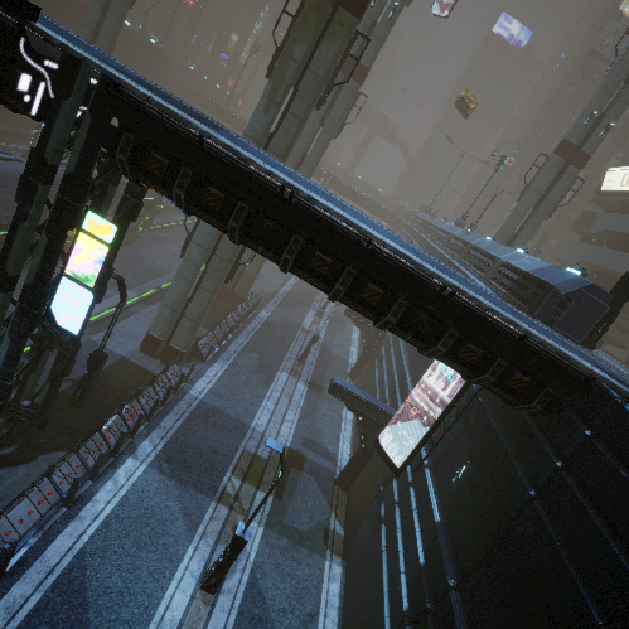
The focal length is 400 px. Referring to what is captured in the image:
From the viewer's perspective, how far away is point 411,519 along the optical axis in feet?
42.7

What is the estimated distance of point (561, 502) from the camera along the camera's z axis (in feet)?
26.1

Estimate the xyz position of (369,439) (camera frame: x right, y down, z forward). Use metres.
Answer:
(2.66, 5.86, 18.95)

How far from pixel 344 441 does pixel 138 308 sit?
15.5 m

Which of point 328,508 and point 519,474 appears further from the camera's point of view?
point 328,508

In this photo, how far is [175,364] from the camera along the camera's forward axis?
68.1 feet

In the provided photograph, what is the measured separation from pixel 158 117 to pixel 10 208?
19.0m

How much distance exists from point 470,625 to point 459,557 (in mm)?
1511

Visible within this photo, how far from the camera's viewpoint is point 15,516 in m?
11.7

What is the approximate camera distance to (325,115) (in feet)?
87.4

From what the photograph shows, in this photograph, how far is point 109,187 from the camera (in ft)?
39.5

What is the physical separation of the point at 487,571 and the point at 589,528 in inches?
121

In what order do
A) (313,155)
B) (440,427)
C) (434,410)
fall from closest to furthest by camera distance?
1. (440,427)
2. (434,410)
3. (313,155)

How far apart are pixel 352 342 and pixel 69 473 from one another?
28.0 metres

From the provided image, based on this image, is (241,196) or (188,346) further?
(188,346)

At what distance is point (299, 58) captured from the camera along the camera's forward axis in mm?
16498

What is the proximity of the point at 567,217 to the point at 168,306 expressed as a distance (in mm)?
53308

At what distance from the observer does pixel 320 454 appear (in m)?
21.7

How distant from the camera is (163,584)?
41.3 feet

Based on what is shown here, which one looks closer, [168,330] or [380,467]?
[380,467]

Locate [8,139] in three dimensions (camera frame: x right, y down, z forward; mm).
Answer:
(-25345, -14640, 35369)

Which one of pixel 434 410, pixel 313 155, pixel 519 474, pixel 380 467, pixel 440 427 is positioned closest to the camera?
pixel 519 474

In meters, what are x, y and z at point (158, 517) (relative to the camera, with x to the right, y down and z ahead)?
(-5.26, 6.90, 14.31)
